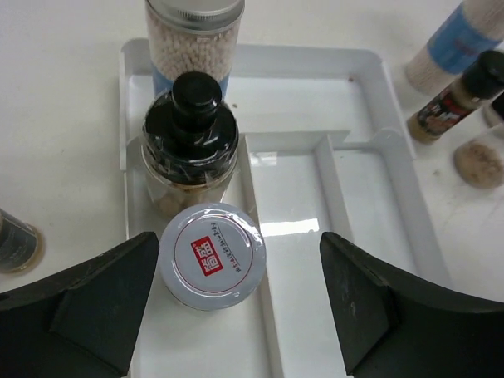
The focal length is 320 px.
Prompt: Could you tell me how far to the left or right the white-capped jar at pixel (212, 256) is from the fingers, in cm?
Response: 1.5 cm left

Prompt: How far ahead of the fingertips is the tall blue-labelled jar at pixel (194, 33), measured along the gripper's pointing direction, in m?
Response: 0.111 m

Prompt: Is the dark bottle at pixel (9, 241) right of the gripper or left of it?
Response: left

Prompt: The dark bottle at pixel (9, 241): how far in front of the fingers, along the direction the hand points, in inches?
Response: 1.3 in

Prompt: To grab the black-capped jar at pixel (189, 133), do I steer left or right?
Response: left

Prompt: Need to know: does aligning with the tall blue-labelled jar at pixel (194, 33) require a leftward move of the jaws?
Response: yes

